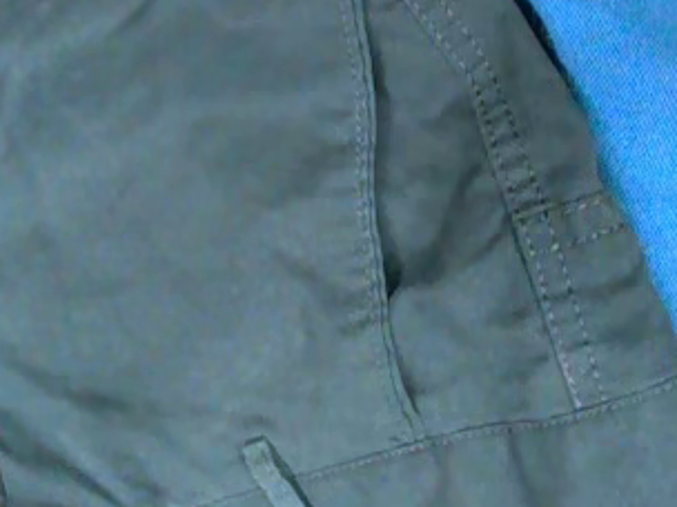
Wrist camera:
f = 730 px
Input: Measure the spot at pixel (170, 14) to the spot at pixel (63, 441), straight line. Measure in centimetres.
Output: 15.1 centimetres.
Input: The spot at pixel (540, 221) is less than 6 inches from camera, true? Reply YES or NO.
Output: NO.
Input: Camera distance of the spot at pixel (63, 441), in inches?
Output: 10.1 inches.
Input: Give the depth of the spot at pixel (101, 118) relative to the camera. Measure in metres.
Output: 0.244 metres.
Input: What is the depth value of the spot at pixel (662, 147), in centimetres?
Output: 20.5 centimetres.
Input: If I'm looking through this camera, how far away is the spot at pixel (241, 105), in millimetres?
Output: 234 millimetres.
